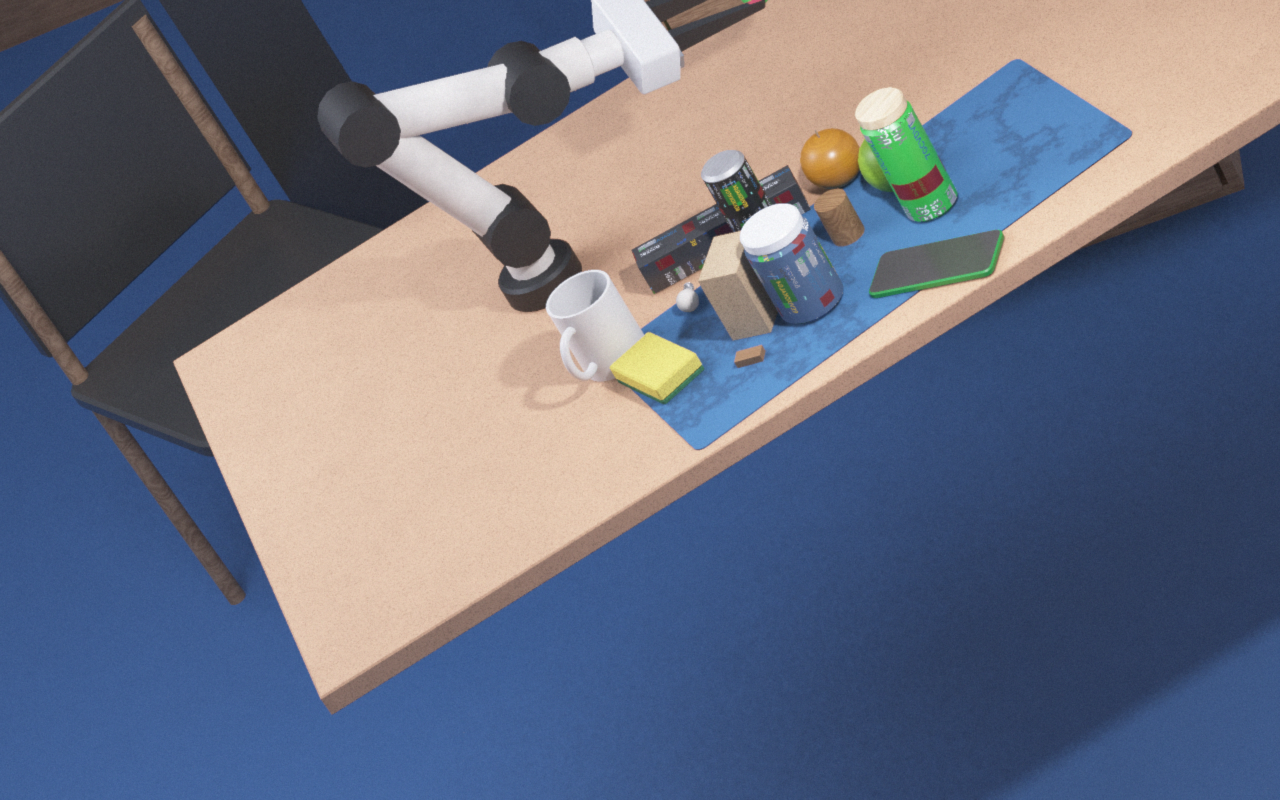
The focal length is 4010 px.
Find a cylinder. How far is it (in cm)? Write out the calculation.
Pixel: (839, 217)
Edges: (825, 192), (852, 242)
Size in the image = √((852 − 825)² + (242 − 192)²) = 57 px
Real size ≈ 6.3 cm
Depth = focal length × real size / size in the image = 4010 × 6.3 / 57 = 443.2 cm
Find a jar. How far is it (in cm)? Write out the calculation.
Pixel: (791, 264)
Edges: (761, 211), (821, 317)
Size in the image = √((821 − 761)² + (317 − 211)²) = 122 px
Real size ≈ 13.2 cm
Depth = focal length × real size / size in the image = 4010 × 13.2 / 122 = 433.9 cm
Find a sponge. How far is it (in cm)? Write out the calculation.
Pixel: (656, 368)
Edges: (633, 389), (680, 346)
Size in the image = √((680 − 633)² + (389 − 346)²) = 64 px
Real size ≈ 7.0 cm
Depth = focal length × real size / size in the image = 4010 × 7.0 / 64 = 438.6 cm
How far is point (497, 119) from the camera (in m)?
6.781
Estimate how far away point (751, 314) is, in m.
4.363
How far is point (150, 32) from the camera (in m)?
5.738
